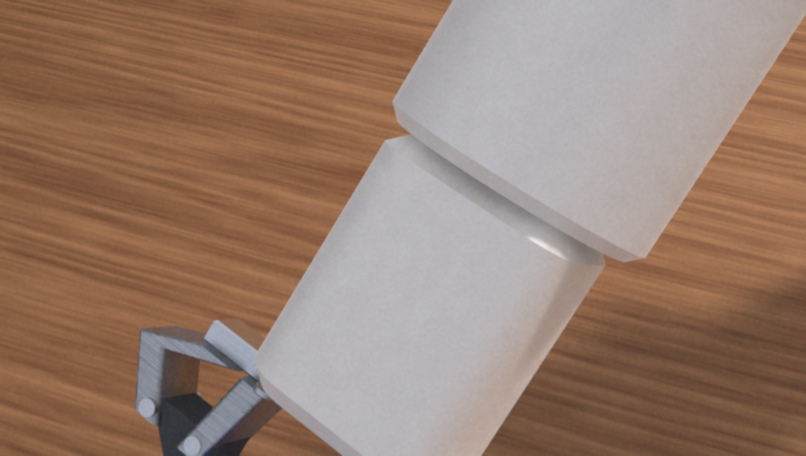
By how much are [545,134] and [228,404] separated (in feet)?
0.326

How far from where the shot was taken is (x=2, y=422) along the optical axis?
0.409m

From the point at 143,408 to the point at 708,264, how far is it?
283 millimetres

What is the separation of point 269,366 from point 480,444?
53 millimetres

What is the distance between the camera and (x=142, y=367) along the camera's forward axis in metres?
0.257

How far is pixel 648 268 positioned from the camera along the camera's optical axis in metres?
0.459

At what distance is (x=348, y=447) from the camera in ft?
0.715

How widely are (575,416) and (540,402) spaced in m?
0.014

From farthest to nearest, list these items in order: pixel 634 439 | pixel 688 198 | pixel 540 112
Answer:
pixel 688 198, pixel 634 439, pixel 540 112

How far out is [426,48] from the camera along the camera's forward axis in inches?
8.94

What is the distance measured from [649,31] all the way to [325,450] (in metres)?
0.244

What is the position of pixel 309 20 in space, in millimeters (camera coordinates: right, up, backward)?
(-51, 114, -588)

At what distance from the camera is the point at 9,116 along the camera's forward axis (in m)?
0.534

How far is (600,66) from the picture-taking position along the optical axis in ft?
0.657

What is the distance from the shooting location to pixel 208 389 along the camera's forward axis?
0.418 meters

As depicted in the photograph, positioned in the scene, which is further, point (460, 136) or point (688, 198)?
point (688, 198)

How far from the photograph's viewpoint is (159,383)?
0.256m

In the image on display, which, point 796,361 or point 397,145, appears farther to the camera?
point 796,361

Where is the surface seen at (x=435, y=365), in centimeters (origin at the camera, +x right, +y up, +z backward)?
(0.6, -2.7, -21.1)

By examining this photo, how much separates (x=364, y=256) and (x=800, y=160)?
0.349m

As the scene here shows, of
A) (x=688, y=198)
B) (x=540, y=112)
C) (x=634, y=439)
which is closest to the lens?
(x=540, y=112)

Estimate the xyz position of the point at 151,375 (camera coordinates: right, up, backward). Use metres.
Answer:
(-0.060, -0.035, -0.256)
